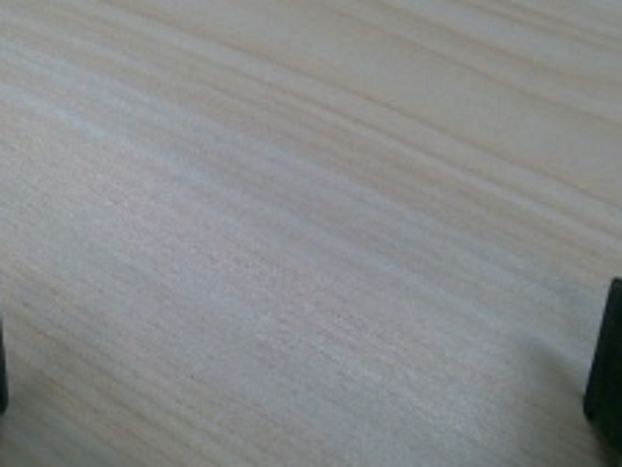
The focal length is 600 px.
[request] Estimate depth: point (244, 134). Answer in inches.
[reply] 4.8 inches.
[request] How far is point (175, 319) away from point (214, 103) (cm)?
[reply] 4.8 centimetres.
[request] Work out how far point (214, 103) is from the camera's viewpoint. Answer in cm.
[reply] 12.4 centimetres.
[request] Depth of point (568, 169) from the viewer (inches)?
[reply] 4.9 inches.
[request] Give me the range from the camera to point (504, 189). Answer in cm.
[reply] 12.1 centimetres.
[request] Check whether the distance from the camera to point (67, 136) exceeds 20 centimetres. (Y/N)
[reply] N.
